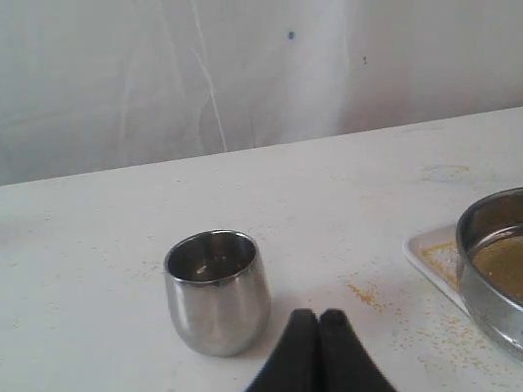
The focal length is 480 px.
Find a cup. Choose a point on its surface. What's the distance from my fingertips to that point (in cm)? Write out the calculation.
Where the fingertips would meet: pixel (318, 344), depth ≈ 12.0 cm
Cup: pixel (217, 290), depth ≈ 32.3 cm
Ahead = object depth - fingertip depth = 32.3 - 12.0 = 20.3 cm
Right of the fingertips ≈ -6.4 cm
Down from the fingertips ≈ 1.8 cm
Total distance = √(ahead² + right² + down²) = √(20.3² + (-6.4)² + 1.8²) = 21.4 cm
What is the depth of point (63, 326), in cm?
40.2
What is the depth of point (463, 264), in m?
0.361
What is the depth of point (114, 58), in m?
0.688
